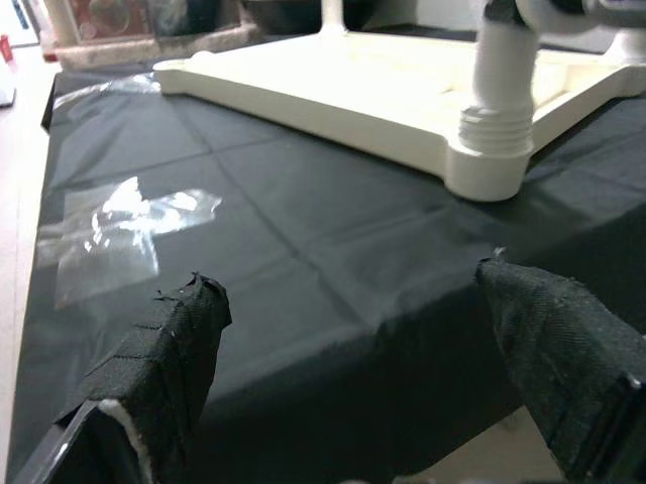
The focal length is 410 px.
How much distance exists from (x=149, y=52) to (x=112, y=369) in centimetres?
117.8

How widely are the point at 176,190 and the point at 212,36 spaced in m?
0.946

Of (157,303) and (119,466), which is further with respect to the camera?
(157,303)

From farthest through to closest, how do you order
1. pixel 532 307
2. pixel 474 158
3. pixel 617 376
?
pixel 474 158 > pixel 532 307 > pixel 617 376

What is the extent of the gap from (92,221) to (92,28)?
96.6 cm

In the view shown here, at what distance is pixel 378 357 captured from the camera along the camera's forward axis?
0.609 ft

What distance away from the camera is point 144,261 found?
0.244m

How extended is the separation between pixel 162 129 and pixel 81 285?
264mm

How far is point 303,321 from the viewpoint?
0.198 meters

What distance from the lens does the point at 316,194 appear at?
0.307m

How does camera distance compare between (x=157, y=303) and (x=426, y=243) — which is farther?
(x=426, y=243)

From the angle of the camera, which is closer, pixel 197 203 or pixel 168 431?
pixel 168 431

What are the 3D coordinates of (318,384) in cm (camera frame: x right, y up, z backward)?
(-0.2, -6.2, -17.6)

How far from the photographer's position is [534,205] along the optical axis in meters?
0.271

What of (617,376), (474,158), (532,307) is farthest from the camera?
(474,158)

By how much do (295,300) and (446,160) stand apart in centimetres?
15.7

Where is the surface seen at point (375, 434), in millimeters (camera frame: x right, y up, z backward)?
(26, -94, -200)

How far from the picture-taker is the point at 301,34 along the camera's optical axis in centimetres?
92.7

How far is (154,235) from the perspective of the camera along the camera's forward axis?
0.267m

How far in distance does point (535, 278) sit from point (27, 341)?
21.7 centimetres

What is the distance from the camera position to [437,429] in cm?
21.9

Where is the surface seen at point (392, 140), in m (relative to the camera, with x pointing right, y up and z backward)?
(0.055, 0.081, -0.333)

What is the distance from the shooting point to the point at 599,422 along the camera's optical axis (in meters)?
0.064
